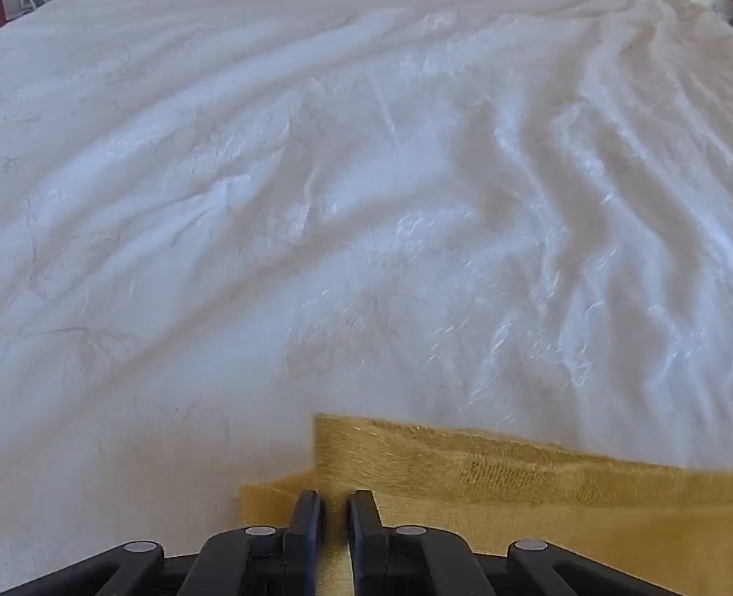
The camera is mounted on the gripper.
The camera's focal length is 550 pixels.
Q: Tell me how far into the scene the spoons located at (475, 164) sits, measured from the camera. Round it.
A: I can't tell, because I don't see any spoons.
